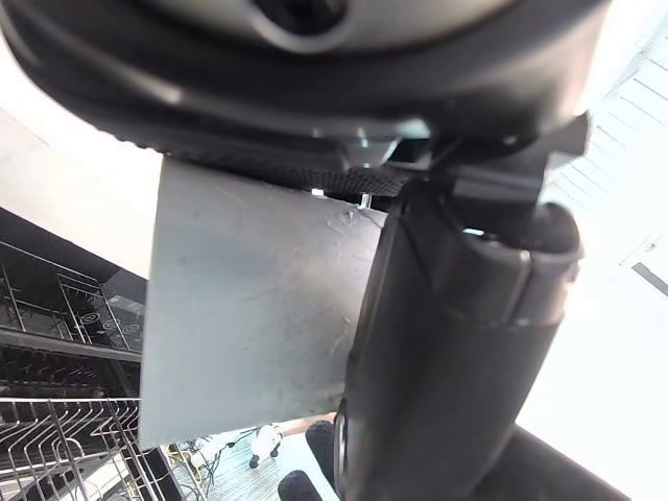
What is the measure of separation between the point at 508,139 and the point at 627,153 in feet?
7.904

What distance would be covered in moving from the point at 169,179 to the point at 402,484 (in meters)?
0.086

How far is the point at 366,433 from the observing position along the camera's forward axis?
0.073 meters

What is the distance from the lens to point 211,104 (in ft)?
0.162

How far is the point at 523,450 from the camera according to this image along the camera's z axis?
2.56 inches

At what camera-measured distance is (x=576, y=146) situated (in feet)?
0.175

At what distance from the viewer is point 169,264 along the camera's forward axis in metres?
0.074

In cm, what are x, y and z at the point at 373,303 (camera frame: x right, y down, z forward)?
(0.6, 0.9, 7.0)

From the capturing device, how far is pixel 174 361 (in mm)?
76

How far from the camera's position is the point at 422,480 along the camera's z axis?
6.8 cm

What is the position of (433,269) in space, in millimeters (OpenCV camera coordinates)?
(15, 1, 56)

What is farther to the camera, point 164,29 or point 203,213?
point 203,213

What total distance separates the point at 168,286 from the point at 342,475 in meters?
0.064

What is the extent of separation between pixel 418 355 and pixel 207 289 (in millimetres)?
52

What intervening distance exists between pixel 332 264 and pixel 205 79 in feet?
0.173

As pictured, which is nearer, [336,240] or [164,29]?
[164,29]

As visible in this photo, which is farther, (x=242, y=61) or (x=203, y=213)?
(x=203, y=213)

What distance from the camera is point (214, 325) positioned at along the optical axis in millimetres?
79

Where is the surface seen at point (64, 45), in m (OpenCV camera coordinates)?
(-0.039, -0.030, 0.043)

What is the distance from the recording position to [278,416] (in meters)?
0.085

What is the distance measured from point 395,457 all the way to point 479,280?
4.4cm
